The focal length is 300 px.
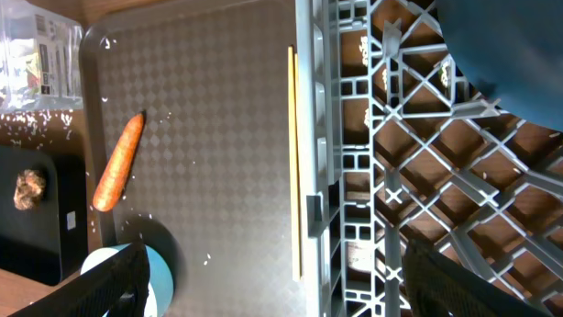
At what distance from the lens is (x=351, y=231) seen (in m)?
0.286

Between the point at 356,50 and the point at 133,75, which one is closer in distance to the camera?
the point at 356,50

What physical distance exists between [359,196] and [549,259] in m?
0.141

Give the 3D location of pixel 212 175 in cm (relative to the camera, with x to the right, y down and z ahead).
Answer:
(-7.9, 1.9, 34.0)

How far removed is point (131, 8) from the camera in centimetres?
35.1

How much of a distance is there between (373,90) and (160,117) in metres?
0.245

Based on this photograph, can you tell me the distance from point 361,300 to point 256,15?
0.989 ft

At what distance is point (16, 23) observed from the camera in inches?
12.00

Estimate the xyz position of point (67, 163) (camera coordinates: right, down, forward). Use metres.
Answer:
(-0.284, 0.006, 0.388)

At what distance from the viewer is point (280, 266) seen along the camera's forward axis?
12.79 inches

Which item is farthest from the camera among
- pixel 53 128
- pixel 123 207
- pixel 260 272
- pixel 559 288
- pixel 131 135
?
pixel 53 128

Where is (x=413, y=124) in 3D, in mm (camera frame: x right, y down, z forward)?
(116, -30, 263)

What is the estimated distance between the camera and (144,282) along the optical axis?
0.081 meters

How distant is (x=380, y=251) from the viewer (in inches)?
11.10

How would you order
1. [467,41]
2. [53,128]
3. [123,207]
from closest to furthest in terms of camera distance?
[467,41]
[123,207]
[53,128]

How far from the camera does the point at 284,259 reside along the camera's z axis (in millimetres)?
322

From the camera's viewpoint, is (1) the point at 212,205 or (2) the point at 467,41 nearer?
(2) the point at 467,41

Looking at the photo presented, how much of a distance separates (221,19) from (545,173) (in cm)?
31.8

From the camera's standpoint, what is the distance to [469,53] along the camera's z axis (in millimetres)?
184

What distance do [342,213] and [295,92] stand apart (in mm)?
126

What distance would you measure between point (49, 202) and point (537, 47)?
0.569m

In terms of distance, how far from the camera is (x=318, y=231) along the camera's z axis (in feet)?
0.700
